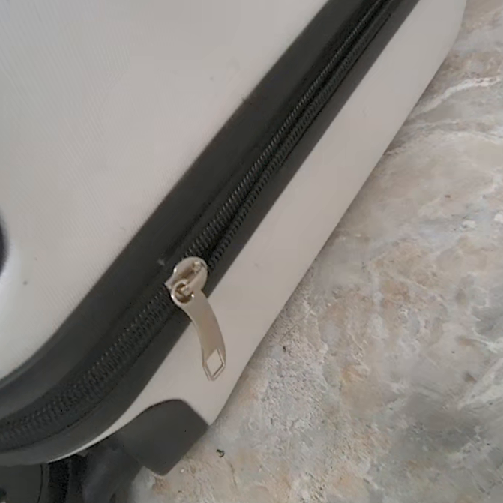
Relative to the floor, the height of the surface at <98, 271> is 13.1 cm.
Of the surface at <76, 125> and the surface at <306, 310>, the surface at <76, 125> is higher.
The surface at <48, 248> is 14.7 cm above the floor.
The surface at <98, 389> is 10.6 cm above the floor.
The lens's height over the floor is 23.4 cm.
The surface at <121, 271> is 12.7 cm above the floor.
